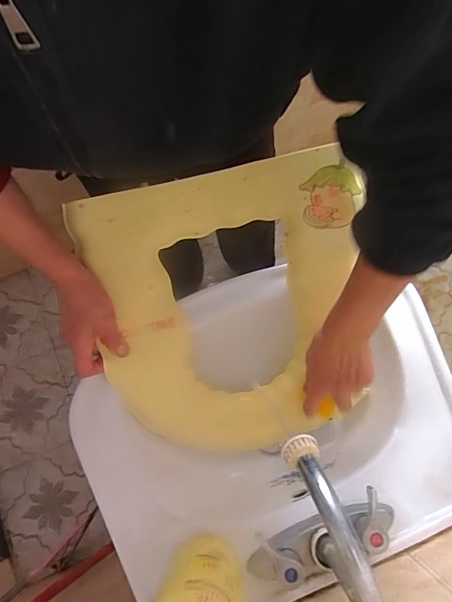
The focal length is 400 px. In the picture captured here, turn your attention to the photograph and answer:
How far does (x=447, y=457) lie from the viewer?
514 millimetres

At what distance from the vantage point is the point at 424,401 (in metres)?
0.538

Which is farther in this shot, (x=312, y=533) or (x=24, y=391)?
(x=24, y=391)

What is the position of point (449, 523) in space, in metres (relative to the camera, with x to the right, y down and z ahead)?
(0.273, 0.271, 0.482)

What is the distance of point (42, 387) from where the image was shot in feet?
4.014

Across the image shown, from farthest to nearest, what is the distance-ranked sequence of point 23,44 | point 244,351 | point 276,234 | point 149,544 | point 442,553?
1. point 276,234
2. point 244,351
3. point 149,544
4. point 442,553
5. point 23,44

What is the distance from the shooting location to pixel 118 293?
484 mm

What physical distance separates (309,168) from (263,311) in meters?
0.309

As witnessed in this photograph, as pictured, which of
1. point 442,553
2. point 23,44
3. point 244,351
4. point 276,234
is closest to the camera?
point 23,44

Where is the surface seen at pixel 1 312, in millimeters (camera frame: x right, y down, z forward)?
(-720, 37, 1267)

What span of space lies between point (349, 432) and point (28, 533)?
1.026 metres

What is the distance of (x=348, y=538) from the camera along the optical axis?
0.276 m

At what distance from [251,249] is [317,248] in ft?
2.021

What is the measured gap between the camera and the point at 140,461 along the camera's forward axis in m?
0.525

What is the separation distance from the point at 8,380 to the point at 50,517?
42.3 cm

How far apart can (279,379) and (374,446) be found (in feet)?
0.504

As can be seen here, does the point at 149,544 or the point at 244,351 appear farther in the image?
the point at 244,351

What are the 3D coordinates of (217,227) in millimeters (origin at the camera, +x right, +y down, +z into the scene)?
(-11, -95, 506)

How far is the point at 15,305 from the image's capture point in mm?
1267

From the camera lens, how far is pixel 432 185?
292mm

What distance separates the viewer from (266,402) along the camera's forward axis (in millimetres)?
579

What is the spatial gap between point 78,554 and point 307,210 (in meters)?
1.118

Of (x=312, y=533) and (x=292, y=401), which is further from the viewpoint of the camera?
(x=292, y=401)
